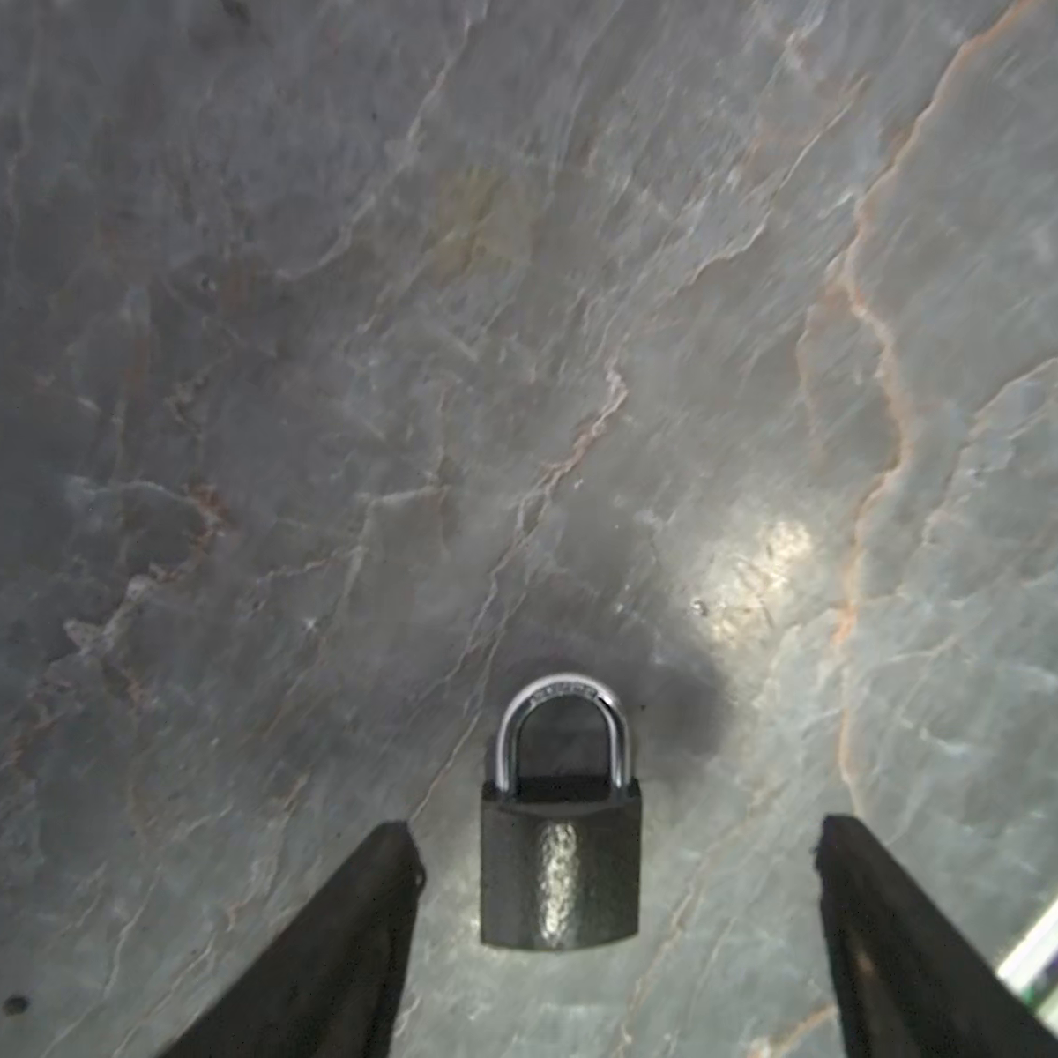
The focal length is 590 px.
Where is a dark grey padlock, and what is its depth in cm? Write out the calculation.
Position in the image: (558, 824)
Endpoints: (481, 812), (641, 812)
Span in the image = 641 - 481 = 160 px
True span ~ 3.1 cm
Distance from the camera = focal length * true span / span in the image = 590 * 3.1 / 160 = 11.4 cm
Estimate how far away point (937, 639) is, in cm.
13.0
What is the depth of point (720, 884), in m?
0.131
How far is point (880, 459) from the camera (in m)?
0.124
